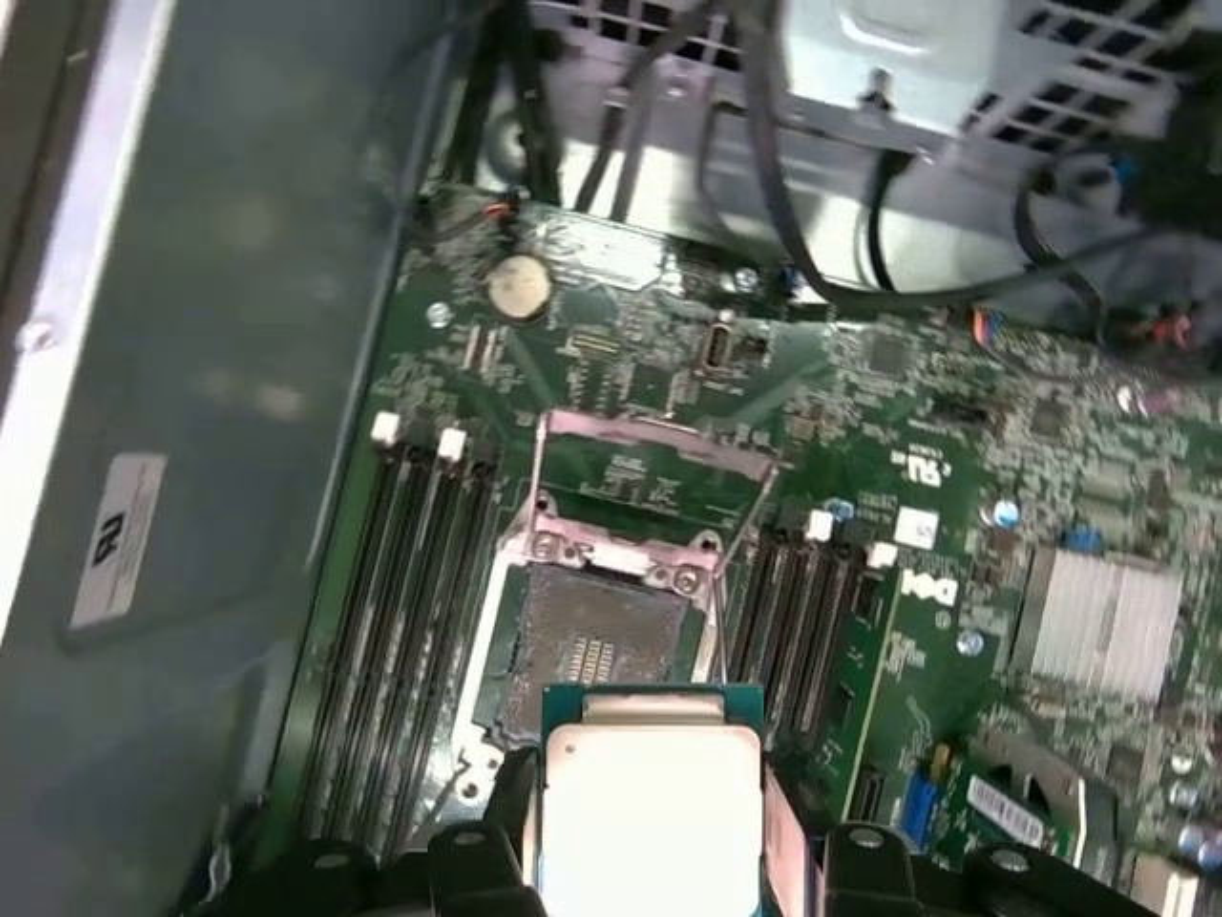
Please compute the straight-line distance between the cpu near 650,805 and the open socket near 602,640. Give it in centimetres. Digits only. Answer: 10.0
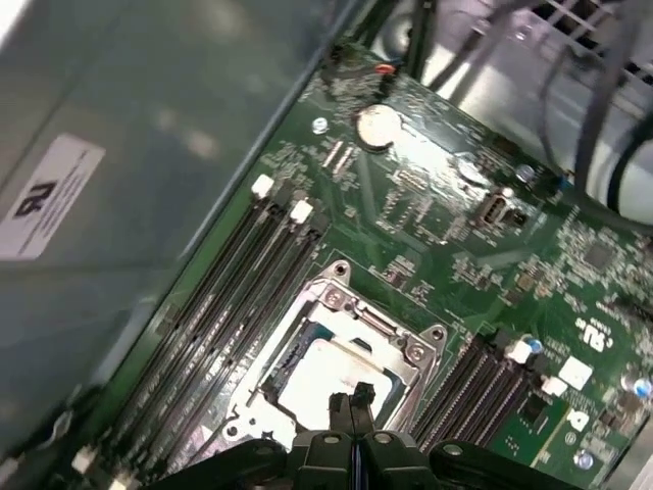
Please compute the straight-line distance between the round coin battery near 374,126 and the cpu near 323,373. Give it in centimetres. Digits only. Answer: 11.8
